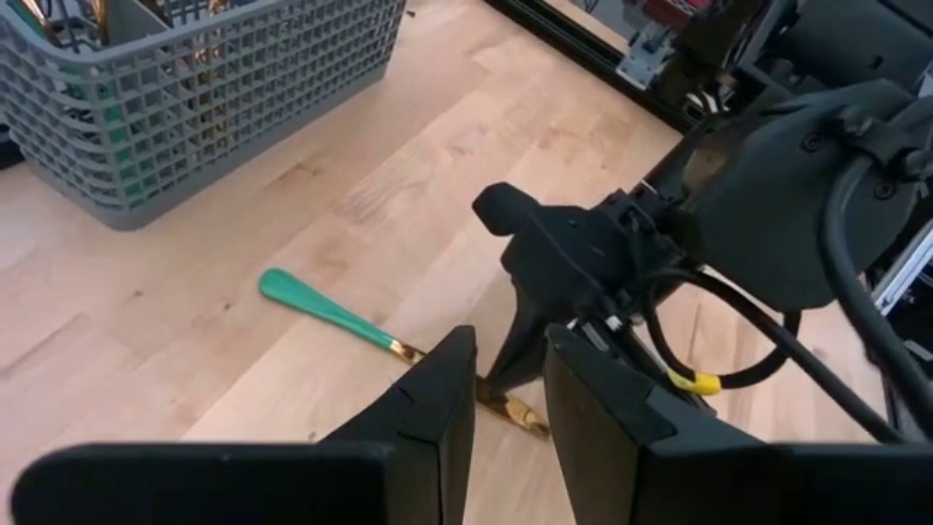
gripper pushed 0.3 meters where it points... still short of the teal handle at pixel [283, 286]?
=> no
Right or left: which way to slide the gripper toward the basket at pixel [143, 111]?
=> left
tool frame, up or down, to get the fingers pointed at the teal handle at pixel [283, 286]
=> down
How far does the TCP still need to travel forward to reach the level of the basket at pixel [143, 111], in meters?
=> approximately 0.169 meters
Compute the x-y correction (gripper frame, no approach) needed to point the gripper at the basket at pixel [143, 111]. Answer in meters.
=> 0.187 meters to the left and 0.048 meters up
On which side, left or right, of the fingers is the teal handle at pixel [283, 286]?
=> left
